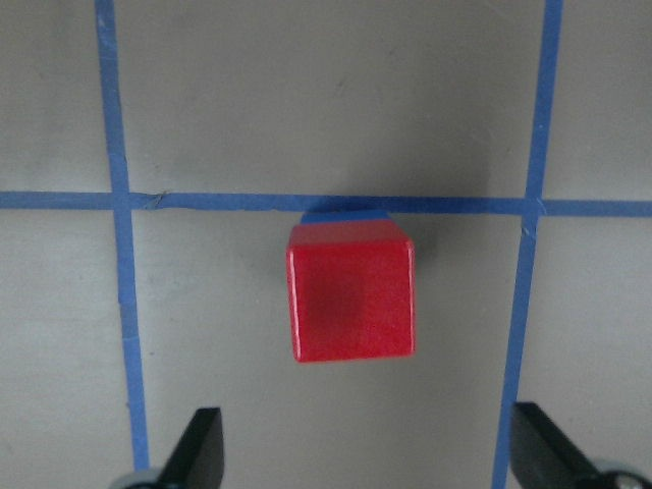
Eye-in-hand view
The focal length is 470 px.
(1) What two moves in the plane perpendicular to the gripper's axis would put the TCP in line with the red block?
1) 0.003 m left, 0.045 m down
2) 0.003 m left, 0.045 m up
Solution: 2
(2) How much approach distance remains between the fingertips and the red block?
1) 0.032 m
2) 0.007 m
3) 0.015 m
Solution: 1
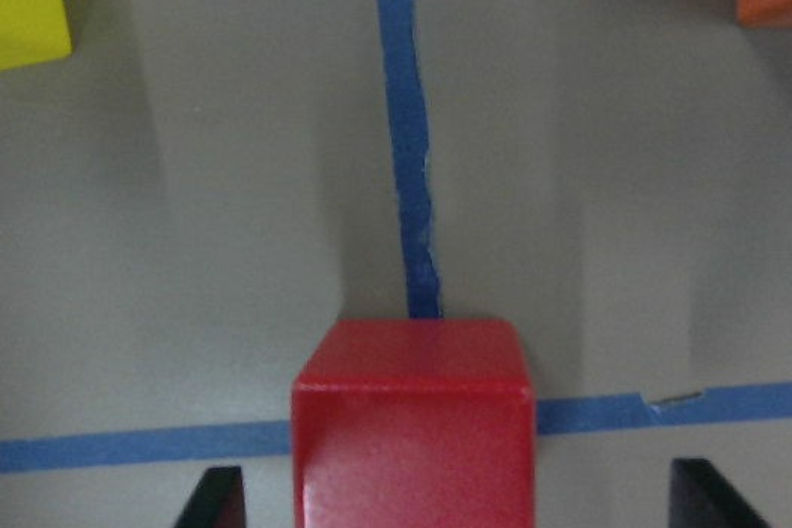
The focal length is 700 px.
(3) What two moves in the plane perpendicular to the gripper's axis would put the TCP in line with the red block located at 413,420?
1) 0.009 m left, 0.021 m up
2) 0.009 m left, 0.021 m down
Solution: 1
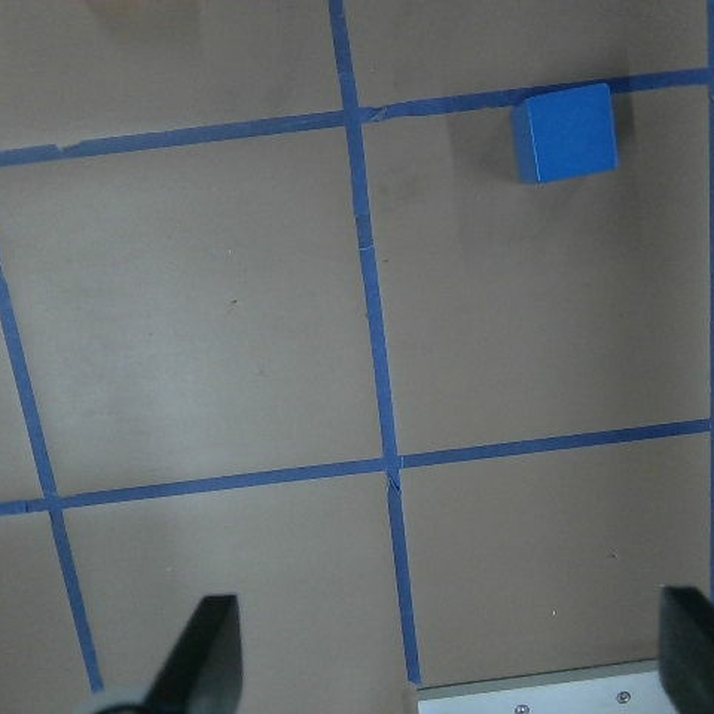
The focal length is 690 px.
(4) What two moves in the plane perpendicular to the gripper's axis would put the TCP in line with the blue block?
1) 0.087 m left, 0.161 m up
2) 0.087 m right, 0.161 m up
3) 0.087 m right, 0.161 m down
4) 0.087 m left, 0.161 m down
Solution: 2
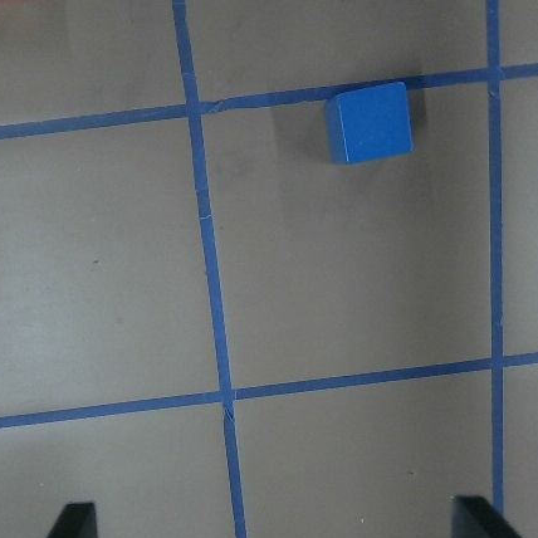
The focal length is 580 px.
(5) What two moves in the plane perpendicular to the gripper's axis would put the TCP in line with the blue block?
1) 0.087 m right, 0.158 m up
2) 0.087 m left, 0.158 m up
3) 0.087 m right, 0.158 m down
4) 0.087 m left, 0.158 m down
Solution: 1
